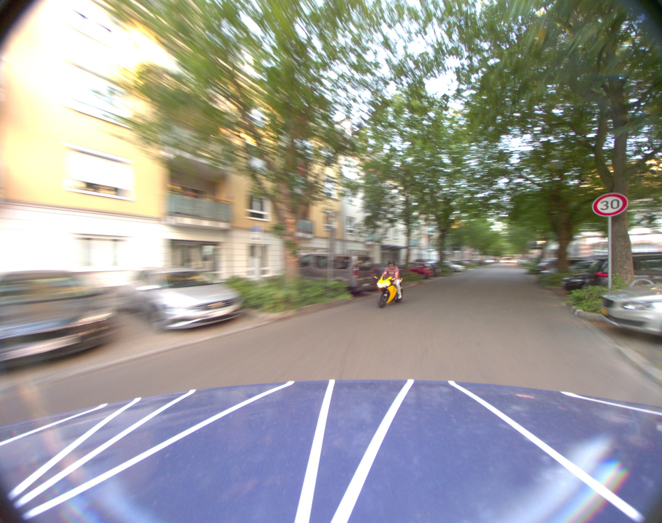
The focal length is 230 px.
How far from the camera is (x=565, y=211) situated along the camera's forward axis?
44.5ft

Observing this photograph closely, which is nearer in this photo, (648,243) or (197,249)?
(197,249)

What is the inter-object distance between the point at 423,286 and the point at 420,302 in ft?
22.9

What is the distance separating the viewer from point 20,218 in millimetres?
7102

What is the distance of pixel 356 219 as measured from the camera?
22.5m

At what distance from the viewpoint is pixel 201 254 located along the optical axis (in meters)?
13.8

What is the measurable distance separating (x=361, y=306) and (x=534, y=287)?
1224 centimetres

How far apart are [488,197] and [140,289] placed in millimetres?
18107

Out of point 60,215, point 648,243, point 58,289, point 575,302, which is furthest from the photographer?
point 648,243

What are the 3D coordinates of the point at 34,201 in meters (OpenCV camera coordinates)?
(-9.39, -1.97, 7.33)

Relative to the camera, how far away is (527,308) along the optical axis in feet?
27.7

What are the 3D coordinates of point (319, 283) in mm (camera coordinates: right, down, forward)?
(-587, 886, 10464)

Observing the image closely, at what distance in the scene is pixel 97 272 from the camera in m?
8.57

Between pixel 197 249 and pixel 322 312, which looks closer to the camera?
pixel 322 312

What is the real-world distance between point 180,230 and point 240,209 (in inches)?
131

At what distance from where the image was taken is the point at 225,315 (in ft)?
18.9

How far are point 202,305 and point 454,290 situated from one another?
12675 mm

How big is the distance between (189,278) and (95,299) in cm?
212

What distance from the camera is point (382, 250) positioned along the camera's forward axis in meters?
29.6

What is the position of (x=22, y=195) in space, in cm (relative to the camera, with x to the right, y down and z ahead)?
(-952, -210, 715)

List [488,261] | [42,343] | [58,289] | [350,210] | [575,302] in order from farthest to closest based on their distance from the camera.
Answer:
[488,261]
[350,210]
[575,302]
[58,289]
[42,343]

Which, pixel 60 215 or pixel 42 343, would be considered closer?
pixel 42 343

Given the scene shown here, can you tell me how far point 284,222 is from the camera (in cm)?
779
